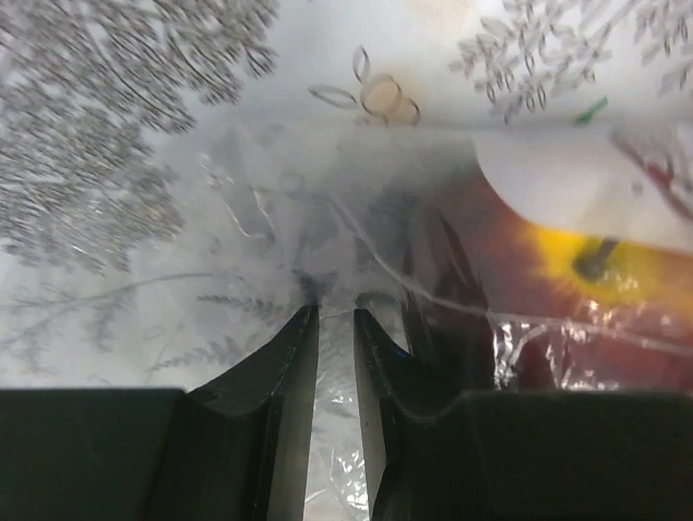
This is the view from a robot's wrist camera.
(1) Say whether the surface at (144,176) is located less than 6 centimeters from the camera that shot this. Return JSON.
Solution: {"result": false}
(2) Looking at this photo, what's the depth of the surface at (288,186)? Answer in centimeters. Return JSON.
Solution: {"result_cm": 11.3}
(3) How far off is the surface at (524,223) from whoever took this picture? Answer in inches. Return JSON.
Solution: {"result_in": 4.8}
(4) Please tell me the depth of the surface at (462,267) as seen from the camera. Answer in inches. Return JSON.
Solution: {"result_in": 5.1}
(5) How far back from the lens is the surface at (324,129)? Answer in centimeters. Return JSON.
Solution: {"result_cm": 10.4}
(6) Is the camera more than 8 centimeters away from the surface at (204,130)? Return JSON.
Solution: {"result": true}
